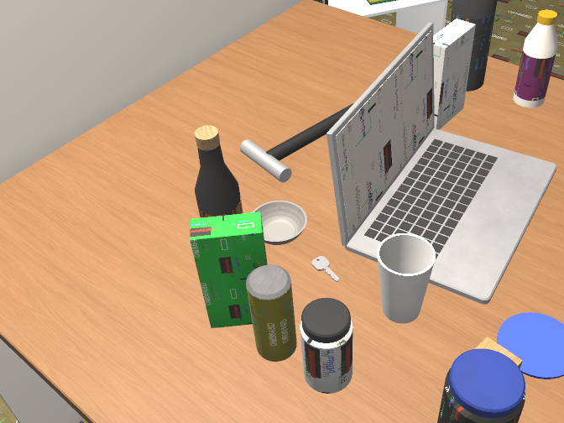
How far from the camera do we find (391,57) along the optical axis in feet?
4.439

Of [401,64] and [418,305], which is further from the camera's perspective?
[401,64]

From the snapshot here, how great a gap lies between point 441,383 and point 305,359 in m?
0.173

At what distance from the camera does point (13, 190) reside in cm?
112.5

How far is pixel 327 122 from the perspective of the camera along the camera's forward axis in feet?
3.819

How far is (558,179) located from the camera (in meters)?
1.050

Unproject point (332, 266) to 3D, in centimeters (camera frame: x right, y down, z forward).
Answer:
(7.4, 8.0, 94.9)

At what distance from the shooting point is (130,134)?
1.220 metres

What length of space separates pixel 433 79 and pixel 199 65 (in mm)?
528

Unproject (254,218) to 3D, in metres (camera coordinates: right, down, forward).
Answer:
(-0.033, 0.009, 0.782)

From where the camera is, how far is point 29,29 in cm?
106.2

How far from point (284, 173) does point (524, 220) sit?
38.0 cm

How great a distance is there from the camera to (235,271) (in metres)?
0.808

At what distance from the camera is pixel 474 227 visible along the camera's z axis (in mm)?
970

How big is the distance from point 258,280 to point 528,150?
0.592 metres

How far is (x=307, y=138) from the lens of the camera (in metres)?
1.142

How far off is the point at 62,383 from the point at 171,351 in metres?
0.142

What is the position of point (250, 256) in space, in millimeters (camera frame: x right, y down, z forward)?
(-38, 54, 791)

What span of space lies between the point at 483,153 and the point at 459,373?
53.1 centimetres
